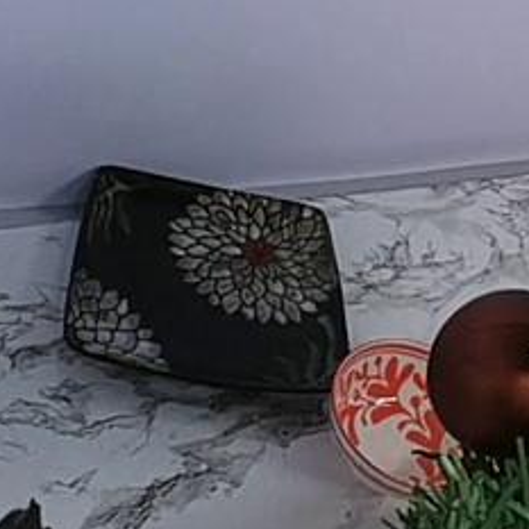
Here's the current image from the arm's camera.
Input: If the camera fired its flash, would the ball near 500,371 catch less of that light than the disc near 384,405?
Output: No
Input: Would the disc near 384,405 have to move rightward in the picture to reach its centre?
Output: No
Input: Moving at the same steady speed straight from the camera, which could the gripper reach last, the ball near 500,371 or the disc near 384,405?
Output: The disc
